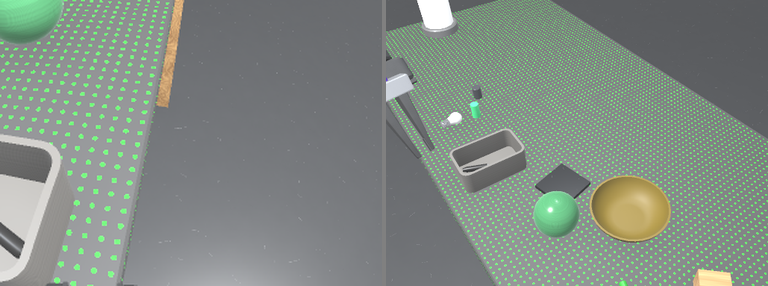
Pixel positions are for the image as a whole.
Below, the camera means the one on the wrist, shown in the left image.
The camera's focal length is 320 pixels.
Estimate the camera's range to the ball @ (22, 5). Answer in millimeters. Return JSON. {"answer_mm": 193}
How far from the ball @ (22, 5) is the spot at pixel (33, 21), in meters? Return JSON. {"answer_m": 0.016}
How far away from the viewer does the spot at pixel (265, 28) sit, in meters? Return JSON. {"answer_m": 1.419}
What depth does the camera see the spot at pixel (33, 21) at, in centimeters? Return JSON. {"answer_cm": 20.5}
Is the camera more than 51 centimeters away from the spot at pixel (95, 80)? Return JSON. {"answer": false}
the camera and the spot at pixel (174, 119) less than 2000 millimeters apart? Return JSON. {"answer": true}
